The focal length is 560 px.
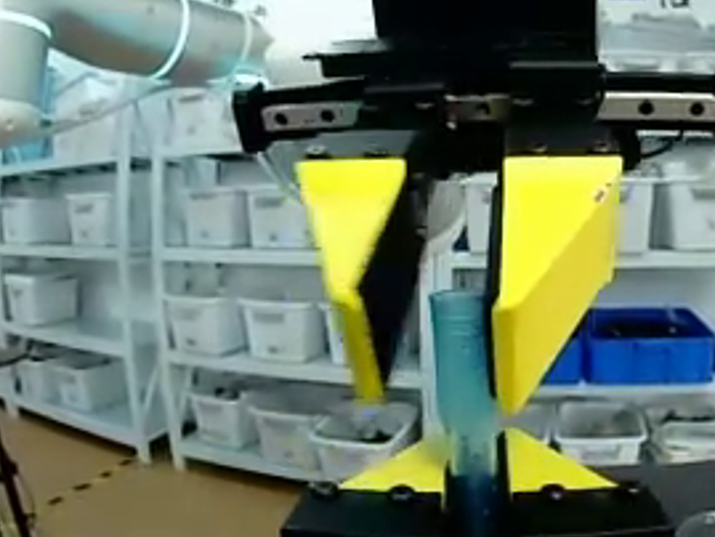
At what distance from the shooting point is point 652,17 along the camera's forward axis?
76.05 inches

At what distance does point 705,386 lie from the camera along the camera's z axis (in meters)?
1.473

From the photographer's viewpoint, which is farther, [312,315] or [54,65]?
[54,65]

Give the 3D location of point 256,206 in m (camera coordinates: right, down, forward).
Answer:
(-0.391, -0.232, 2.119)

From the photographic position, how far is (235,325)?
2241mm

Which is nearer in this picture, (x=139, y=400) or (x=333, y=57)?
(x=333, y=57)

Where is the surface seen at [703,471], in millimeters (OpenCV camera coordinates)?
(392, 252, 540)

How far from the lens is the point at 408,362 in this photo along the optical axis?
1.987 metres

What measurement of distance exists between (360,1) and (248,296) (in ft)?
4.804

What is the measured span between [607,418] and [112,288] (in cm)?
259.7

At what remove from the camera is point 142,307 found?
272.3cm

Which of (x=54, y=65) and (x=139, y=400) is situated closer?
(x=139, y=400)

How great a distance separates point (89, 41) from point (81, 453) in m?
2.504

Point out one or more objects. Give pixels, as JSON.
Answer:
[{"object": "clear test tube", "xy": [463, 368]}]

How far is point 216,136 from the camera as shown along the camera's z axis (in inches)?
83.78

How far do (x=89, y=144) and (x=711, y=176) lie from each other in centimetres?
266.8

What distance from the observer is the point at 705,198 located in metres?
1.431

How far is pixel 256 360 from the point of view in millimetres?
2125
